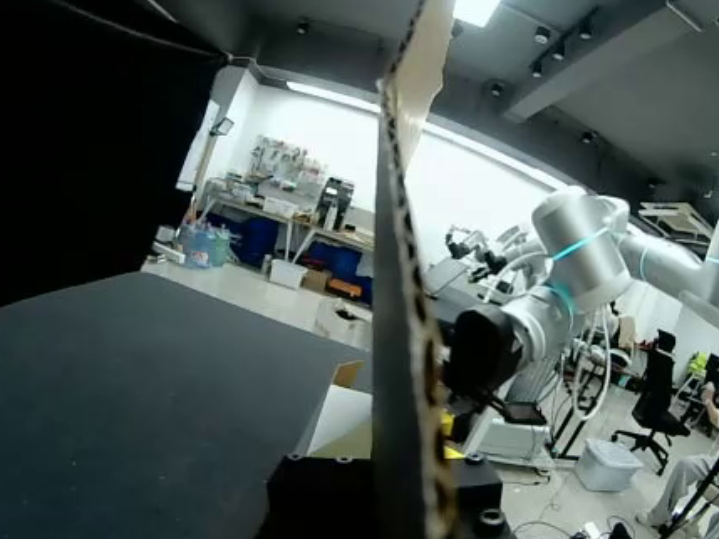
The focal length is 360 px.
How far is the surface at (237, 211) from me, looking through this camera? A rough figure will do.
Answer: That's 178 inches.
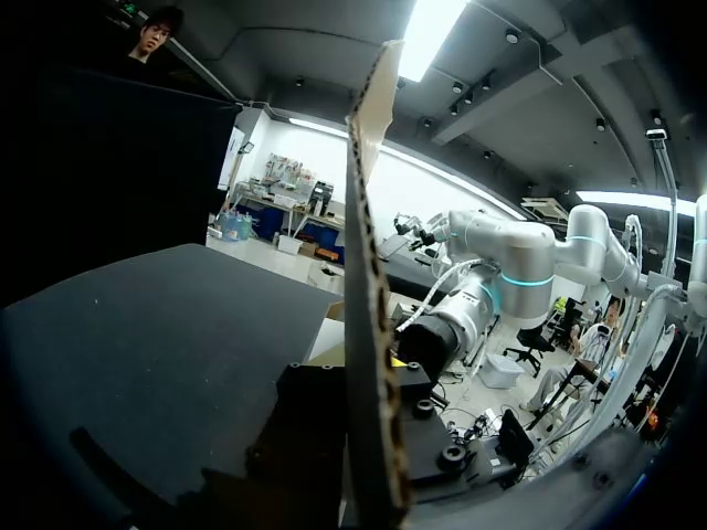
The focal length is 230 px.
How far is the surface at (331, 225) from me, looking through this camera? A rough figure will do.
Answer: That's 175 inches.
